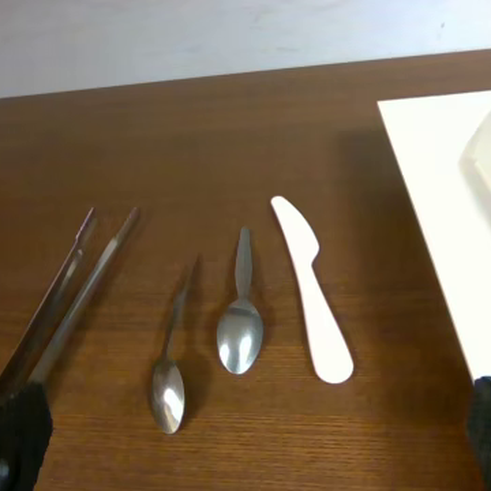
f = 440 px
If the robot turns its camera a little to the left, does the white plastic knife near (329, 348) move toward the middle of the view?
A: yes
B: no

B

If I want to set a napkin beside the white plastic knife near (329, 348) on the side facing the spoon near (240, 325), which side of the white plastic knife near (329, 348) is that in the image, right or left?
A: right
B: left

B

